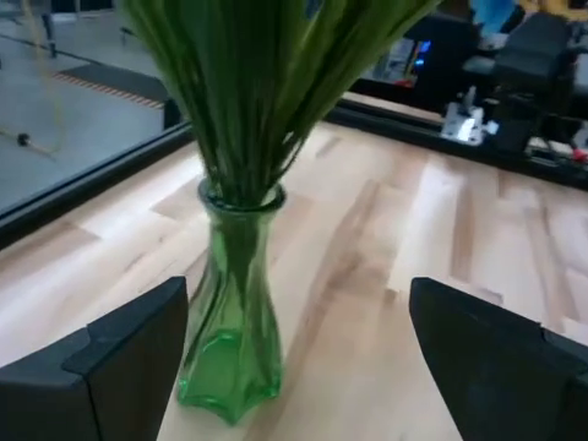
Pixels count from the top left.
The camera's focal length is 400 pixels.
Q: how much up/down does the arm need to go, in the tool frame, to face the vase straight on
1) up: 8.6 cm 2) down: 8.6 cm
A: 2
Q: what sideways move puts the gripper in line with the vase?
1) right: 2.8 cm 2) left: 2.8 cm
A: 2
Q: What is the remaining forward travel for the fingers to reach the vase?
1) 13.5 cm 2) 26.2 cm 3) 6.9 cm 4) 3.6 cm
A: 3
